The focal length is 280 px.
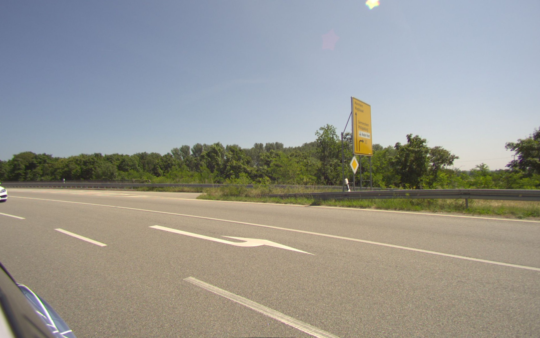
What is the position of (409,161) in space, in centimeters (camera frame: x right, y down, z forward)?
(1126, -49, 2199)

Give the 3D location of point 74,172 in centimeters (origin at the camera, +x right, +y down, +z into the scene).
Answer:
(-5182, 111, 7600)

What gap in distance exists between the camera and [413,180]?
21418 millimetres

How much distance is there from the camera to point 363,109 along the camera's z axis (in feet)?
41.8

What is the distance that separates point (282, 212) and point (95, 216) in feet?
21.2

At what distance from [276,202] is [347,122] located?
15.1 feet

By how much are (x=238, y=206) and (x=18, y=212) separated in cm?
866

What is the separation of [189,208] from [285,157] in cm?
1569

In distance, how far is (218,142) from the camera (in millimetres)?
34620

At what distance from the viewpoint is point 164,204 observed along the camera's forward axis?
1322 centimetres

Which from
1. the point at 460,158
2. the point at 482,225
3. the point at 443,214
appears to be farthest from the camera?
the point at 460,158

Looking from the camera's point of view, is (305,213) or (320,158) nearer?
(305,213)

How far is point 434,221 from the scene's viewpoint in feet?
24.5

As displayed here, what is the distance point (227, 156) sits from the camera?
3435 centimetres

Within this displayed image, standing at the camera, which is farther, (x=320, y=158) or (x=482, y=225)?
(x=320, y=158)

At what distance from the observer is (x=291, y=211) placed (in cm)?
984

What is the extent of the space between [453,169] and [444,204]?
15.1 meters

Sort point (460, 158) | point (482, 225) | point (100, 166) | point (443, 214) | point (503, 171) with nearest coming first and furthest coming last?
point (482, 225) → point (443, 214) → point (503, 171) → point (460, 158) → point (100, 166)

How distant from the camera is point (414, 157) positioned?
24164 millimetres

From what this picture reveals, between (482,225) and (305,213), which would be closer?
(482,225)

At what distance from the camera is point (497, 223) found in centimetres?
693

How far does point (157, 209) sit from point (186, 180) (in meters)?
20.8

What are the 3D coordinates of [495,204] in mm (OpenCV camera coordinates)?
(8094, 1234, 9880)
